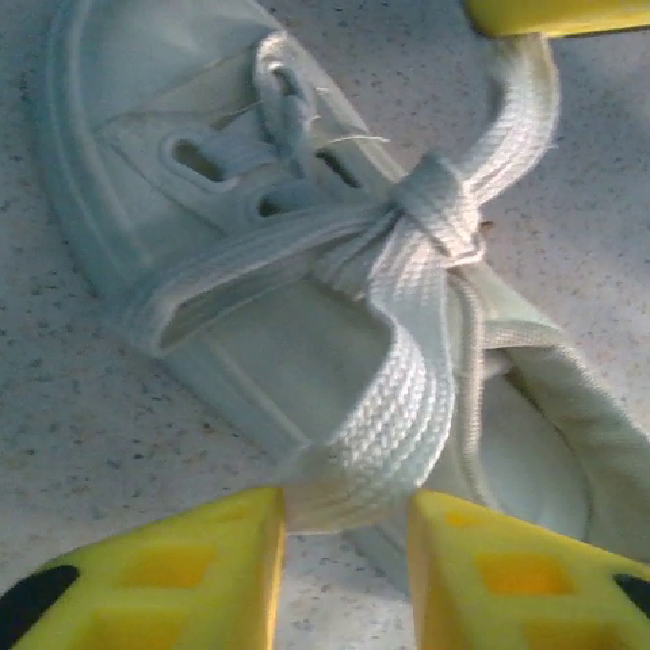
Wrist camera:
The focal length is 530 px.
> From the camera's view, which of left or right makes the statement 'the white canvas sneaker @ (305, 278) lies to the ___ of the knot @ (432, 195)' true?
left
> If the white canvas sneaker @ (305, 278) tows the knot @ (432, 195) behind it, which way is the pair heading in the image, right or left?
left
